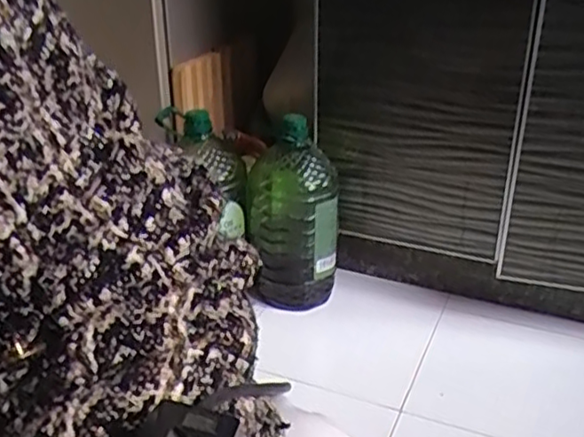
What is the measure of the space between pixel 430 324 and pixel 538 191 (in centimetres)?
29.5

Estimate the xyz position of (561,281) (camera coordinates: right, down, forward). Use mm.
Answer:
(458, 107, 1117)

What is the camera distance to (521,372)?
1068 mm

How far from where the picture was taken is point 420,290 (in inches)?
49.48

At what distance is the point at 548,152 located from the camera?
3.404 ft

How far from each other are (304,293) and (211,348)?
3.026 ft

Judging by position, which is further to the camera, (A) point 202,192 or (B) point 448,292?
(B) point 448,292

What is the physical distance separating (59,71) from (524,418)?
0.976 m

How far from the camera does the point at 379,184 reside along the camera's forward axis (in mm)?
1147

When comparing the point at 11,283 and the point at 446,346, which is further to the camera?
the point at 446,346

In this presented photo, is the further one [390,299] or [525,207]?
[390,299]

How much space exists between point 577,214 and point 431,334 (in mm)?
312

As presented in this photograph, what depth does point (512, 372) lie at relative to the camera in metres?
1.070

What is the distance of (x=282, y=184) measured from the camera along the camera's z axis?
1140mm

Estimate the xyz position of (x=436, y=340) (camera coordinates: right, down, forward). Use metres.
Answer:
(0.248, 0.211, 1.129)

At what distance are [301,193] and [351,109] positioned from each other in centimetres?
17.5

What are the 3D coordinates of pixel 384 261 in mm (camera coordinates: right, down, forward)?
(179, 82, 1266)

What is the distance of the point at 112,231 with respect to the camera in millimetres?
259

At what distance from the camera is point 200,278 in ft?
0.881

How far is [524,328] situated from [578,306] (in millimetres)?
105

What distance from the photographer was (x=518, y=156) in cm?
101.8

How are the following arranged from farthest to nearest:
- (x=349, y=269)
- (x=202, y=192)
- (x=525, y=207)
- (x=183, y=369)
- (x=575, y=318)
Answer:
(x=349, y=269), (x=575, y=318), (x=525, y=207), (x=202, y=192), (x=183, y=369)

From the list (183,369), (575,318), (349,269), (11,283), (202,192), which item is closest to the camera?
(11,283)
